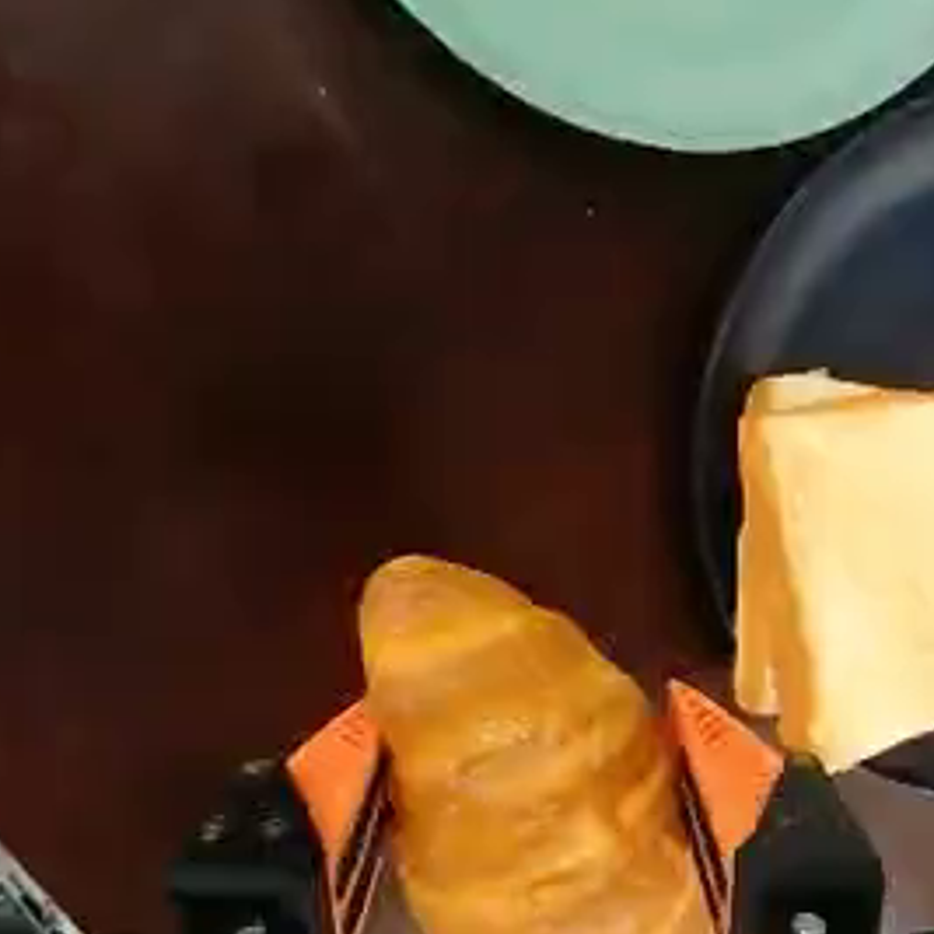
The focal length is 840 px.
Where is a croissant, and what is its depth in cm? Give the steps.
Position in the image: (540, 827)
Edges: (395, 855), (672, 796)
Apparent size = sqrt((672 - 395)**2 + (855 - 796)**2) = 283 px
Actual size ~ 5.8 cm
Depth = focal length * actual size / apparent size = 840 * 5.8 / 283 = 17.2 cm
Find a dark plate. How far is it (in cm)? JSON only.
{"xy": [918, 260], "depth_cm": 29.2}
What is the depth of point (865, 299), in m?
0.29
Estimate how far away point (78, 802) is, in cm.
25.9
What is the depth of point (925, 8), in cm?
26.5
